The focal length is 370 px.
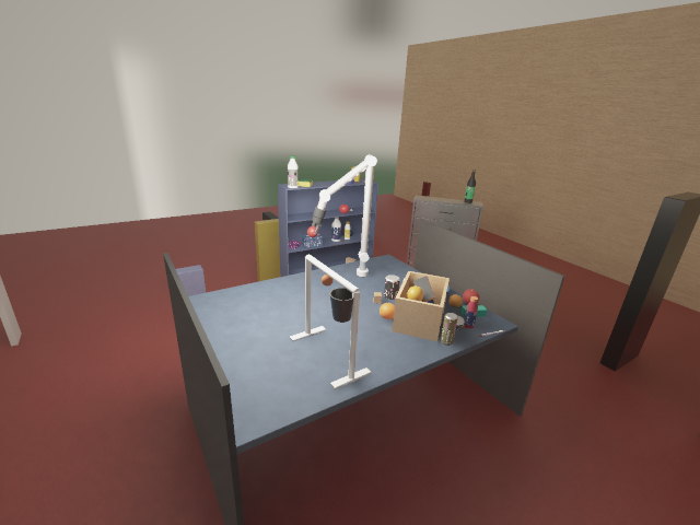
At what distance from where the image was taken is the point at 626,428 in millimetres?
2098

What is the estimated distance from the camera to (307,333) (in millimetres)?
1585

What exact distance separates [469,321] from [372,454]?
83.7 centimetres

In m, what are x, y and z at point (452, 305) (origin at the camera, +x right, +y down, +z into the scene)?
(0.512, 0.216, 1.863)

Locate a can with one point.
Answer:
[448, 328]

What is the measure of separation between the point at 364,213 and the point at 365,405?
1.104m

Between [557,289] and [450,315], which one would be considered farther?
[557,289]

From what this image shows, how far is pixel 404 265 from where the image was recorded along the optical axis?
234.1 centimetres

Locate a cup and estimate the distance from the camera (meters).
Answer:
(341, 306), 1.206 meters

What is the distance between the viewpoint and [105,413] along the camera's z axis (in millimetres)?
2018

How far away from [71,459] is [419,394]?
5.961 ft

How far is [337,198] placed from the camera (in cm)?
275.1

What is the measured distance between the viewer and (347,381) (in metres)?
1.332

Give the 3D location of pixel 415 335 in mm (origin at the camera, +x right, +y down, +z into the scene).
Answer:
(284, 317, 1624)

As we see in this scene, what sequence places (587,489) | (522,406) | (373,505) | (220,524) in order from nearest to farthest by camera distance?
(220,524), (373,505), (587,489), (522,406)

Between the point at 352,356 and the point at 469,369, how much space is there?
1.394 meters

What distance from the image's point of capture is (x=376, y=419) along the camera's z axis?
6.797 feet

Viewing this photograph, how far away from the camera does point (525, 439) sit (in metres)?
1.996
